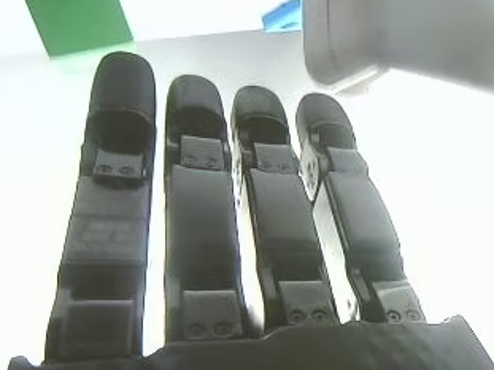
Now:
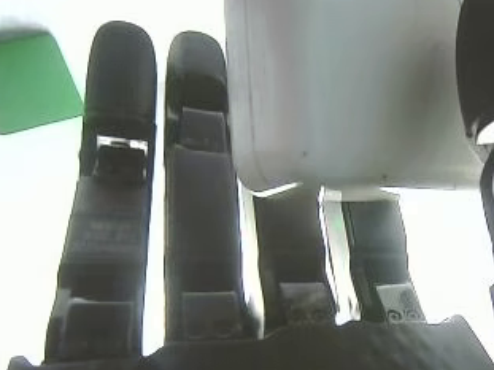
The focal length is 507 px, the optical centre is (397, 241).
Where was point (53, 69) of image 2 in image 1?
out of view
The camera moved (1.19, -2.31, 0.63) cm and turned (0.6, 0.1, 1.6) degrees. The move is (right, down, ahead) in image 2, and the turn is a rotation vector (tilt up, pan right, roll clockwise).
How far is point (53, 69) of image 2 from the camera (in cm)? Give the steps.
In image 1: out of view, so can't triangulate
Depth: about 17.3 cm
